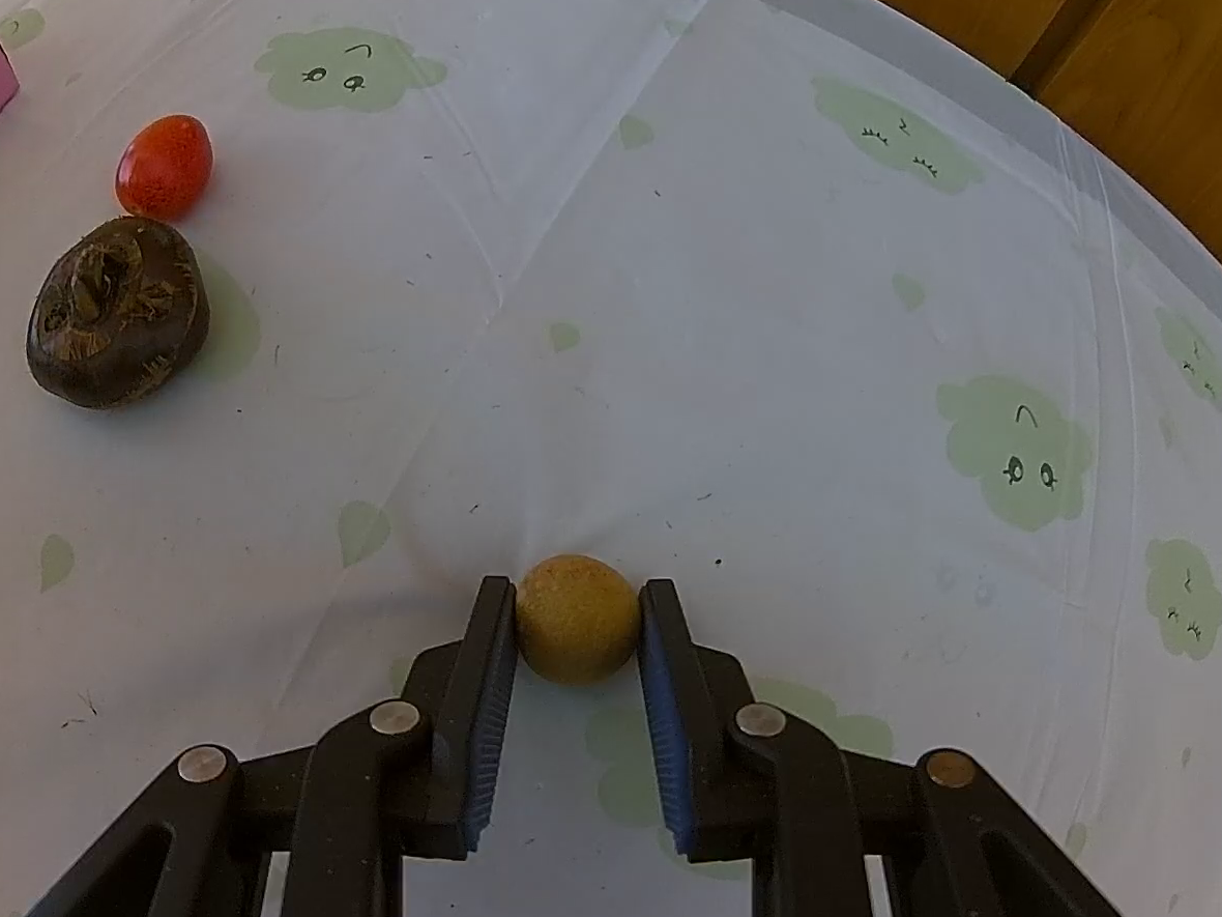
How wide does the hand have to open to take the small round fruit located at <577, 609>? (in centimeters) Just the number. 2.2
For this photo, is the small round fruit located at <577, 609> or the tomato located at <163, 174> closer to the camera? small round fruit
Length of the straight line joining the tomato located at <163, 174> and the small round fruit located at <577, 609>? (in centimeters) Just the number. 14.6
